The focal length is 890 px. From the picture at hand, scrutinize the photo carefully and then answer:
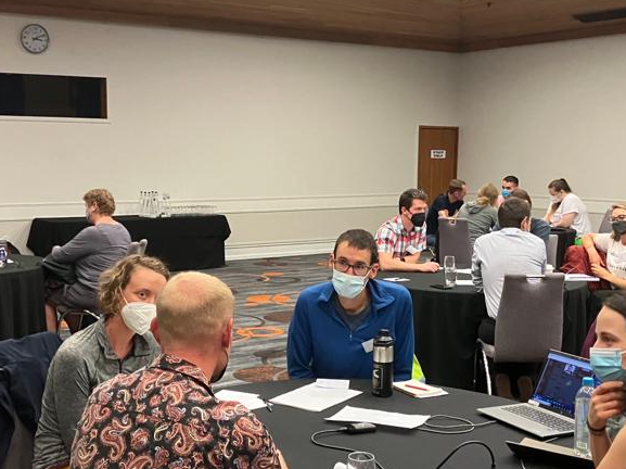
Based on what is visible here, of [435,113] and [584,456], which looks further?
[435,113]

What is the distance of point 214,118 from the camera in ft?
43.5

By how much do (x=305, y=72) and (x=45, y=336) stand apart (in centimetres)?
1139

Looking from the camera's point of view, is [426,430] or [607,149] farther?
[607,149]

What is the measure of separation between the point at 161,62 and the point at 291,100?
2280 mm

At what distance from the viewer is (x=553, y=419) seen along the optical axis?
2.83 metres

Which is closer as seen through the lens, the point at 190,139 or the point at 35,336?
the point at 35,336

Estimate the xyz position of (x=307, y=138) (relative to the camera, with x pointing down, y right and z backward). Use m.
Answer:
(-1.52, -0.09, -14.31)

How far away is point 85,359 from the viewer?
290 centimetres

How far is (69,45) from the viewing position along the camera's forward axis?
1190 cm

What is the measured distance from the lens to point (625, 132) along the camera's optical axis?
13.5 meters

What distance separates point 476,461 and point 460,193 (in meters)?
8.03

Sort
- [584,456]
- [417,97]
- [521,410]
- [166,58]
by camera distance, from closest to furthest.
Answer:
[584,456] → [521,410] → [166,58] → [417,97]

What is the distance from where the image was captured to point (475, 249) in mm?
5608

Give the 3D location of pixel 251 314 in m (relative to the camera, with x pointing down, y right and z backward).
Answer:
(0.78, -0.61, -8.71)

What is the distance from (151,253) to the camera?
37.2 feet

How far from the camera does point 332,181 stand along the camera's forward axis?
14.7 metres

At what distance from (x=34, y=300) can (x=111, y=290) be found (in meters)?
3.88

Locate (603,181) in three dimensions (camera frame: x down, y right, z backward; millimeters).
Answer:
(-799, 4458, -13799)

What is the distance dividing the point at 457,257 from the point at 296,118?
247 inches

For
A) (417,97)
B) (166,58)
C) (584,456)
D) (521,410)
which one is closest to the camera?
(584,456)

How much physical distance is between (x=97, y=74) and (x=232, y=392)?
980 centimetres

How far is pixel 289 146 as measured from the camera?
1411 cm
